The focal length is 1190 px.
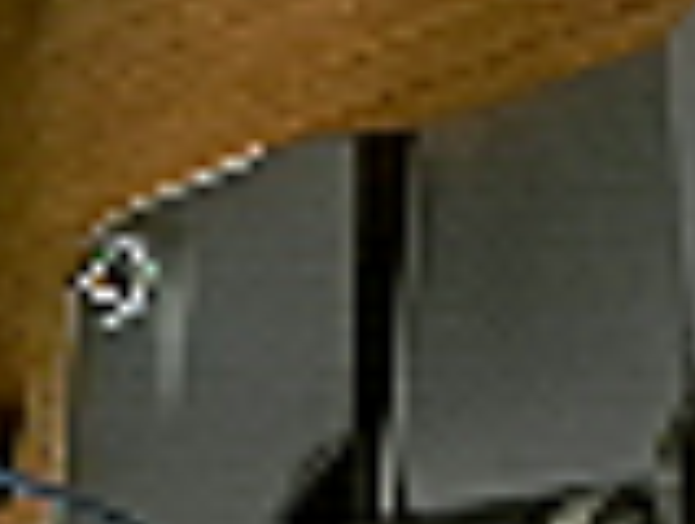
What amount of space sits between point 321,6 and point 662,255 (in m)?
0.449

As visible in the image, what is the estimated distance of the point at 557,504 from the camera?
453mm

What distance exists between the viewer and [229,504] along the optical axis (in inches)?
25.51

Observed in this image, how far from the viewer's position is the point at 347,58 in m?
0.857

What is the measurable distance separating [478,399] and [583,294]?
0.254 feet

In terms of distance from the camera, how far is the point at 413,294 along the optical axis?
2.148ft

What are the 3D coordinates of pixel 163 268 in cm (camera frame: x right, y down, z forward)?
(-10.2, 0.5, 73.5)

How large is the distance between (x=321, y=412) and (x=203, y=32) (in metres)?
0.470

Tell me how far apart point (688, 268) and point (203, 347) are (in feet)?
0.994

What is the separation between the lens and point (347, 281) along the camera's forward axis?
2.099 ft

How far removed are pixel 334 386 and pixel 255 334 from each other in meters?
0.071

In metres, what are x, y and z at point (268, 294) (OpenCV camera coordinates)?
(-0.040, 0.018, 0.675)

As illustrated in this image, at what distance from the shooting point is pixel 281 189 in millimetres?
694

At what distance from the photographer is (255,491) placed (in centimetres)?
63.8

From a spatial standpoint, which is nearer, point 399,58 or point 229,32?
point 399,58

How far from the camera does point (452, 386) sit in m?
0.615

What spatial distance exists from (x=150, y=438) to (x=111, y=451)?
3.3 cm

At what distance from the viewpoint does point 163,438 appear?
2.288ft

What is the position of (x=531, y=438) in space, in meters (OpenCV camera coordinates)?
(0.088, 0.086, 0.567)
